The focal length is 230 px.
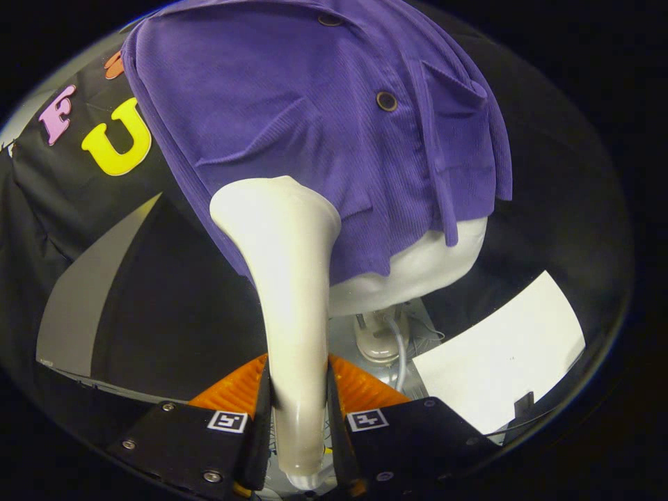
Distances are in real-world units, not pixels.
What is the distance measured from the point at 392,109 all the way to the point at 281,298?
0.190 m

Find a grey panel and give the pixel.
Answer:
(88, 299)

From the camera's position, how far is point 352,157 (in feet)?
0.612

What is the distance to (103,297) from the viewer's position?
0.114 metres

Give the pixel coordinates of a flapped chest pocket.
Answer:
(456, 87)

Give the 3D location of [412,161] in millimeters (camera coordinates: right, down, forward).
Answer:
(74, -92, 186)

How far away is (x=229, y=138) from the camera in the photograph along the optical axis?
0.160 meters

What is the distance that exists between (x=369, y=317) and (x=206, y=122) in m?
0.909

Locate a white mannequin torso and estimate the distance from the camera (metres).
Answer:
[428,272], 0.285 metres

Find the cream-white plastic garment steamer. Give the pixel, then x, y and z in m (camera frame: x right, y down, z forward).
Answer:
(290, 291), at (-0.022, 0.024, 0.112)

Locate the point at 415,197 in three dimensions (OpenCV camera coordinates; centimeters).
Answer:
(8.1, -5.8, 20.8)

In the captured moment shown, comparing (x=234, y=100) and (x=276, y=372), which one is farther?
(x=234, y=100)

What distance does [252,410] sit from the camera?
66 millimetres

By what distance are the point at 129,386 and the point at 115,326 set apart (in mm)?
60

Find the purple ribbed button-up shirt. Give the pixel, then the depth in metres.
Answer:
[317,118], 0.165 metres

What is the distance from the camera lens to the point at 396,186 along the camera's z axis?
19.9 centimetres

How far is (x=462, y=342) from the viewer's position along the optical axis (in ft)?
1.403

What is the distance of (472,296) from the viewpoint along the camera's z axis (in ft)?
2.977

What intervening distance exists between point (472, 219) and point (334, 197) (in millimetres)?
179

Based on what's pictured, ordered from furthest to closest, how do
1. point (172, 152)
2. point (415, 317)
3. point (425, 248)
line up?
point (415, 317)
point (425, 248)
point (172, 152)

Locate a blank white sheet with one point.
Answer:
(498, 355)

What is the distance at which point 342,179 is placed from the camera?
203mm

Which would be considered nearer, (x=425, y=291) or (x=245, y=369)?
(x=245, y=369)
